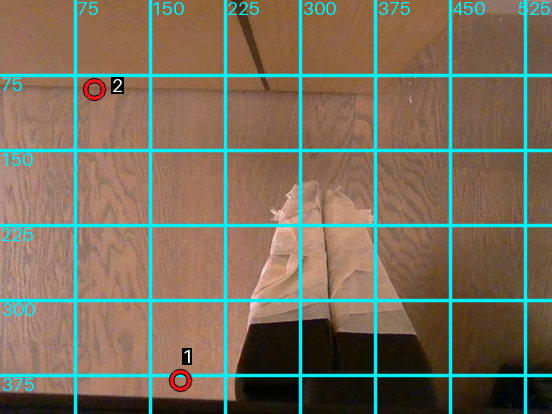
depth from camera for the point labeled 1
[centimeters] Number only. 60.9
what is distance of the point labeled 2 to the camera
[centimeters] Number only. 56.7
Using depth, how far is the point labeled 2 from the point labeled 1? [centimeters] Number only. 47.8
